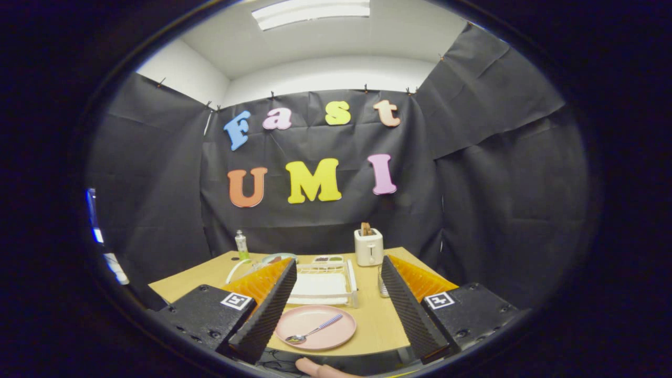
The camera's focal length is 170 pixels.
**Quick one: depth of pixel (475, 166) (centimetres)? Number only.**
70.6

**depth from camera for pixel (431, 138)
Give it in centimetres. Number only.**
110.9

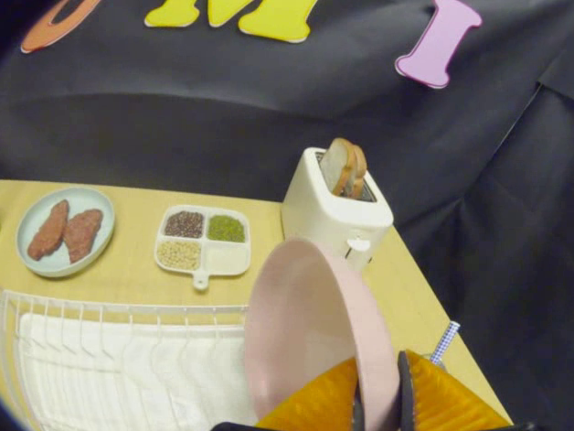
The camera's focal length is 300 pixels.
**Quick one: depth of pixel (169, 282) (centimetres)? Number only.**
44.0

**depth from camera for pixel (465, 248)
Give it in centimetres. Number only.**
86.4

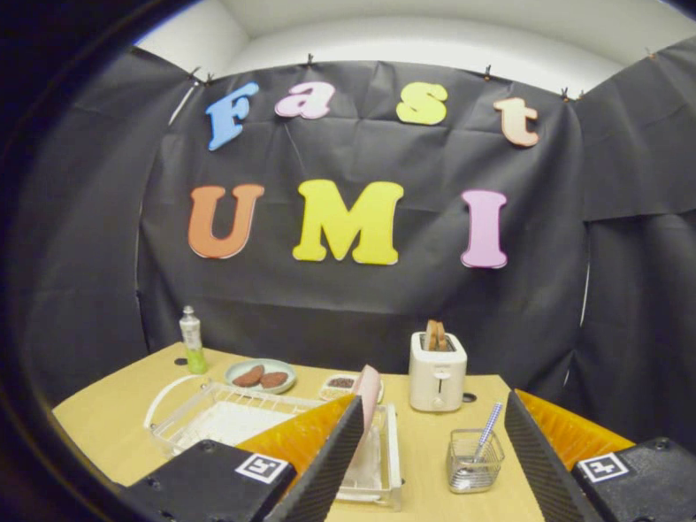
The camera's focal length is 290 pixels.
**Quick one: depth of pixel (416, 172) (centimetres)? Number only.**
91.5

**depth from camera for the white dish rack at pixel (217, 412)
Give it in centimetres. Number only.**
49.2

